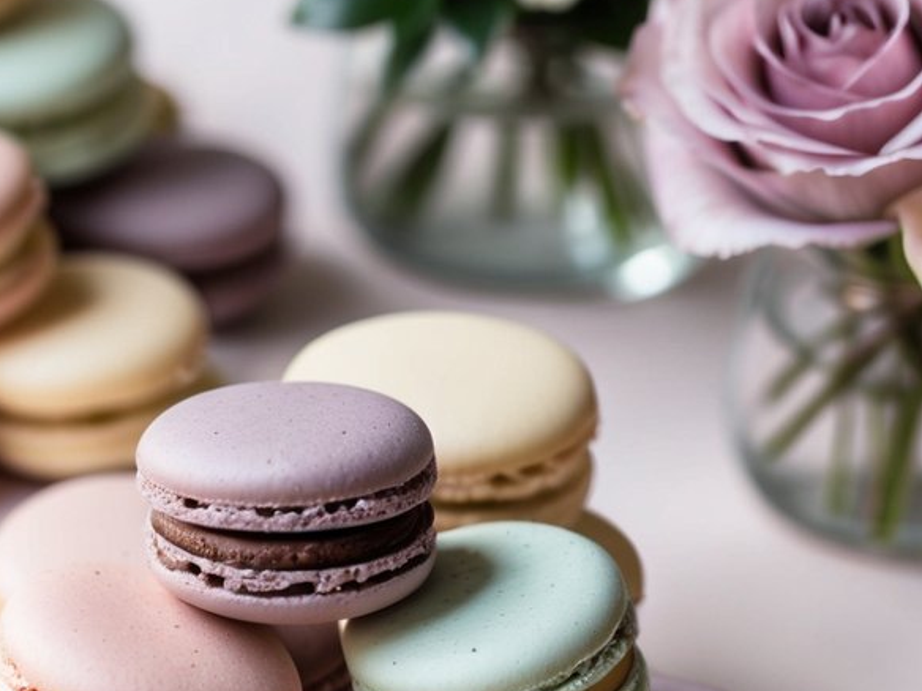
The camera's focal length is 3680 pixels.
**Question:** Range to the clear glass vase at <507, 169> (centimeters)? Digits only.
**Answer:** 73.2

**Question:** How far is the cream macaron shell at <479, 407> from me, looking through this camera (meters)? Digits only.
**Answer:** 0.603

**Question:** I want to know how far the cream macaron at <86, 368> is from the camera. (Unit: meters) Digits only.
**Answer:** 0.659

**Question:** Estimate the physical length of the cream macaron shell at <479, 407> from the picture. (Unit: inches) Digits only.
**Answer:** 1.9

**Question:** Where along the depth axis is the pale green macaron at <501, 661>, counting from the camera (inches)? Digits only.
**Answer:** 21.5

